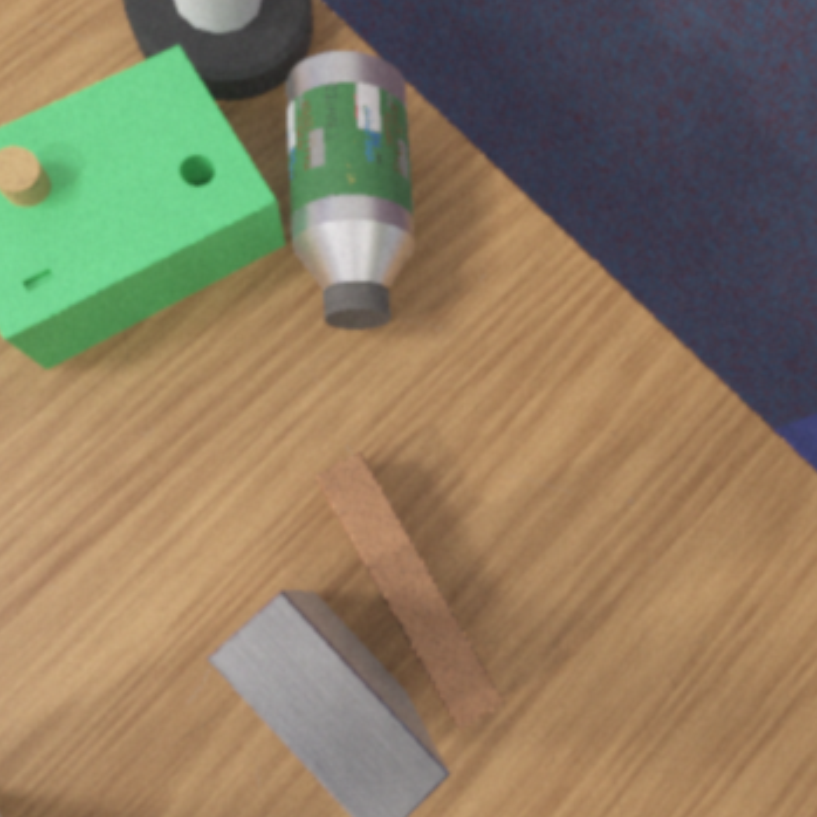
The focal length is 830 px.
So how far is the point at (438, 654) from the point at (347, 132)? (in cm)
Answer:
23
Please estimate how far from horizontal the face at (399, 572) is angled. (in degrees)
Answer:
0
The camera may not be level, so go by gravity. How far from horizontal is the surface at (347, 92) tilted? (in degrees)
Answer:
1
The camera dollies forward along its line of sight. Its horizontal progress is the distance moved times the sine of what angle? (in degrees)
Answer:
13
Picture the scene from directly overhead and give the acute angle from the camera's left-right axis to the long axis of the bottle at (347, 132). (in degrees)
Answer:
87
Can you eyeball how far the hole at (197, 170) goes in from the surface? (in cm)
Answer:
2
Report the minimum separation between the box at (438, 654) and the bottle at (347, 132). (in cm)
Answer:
6
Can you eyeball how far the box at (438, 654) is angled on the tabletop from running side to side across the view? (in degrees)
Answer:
60
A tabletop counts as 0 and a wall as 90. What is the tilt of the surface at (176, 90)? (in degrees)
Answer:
0
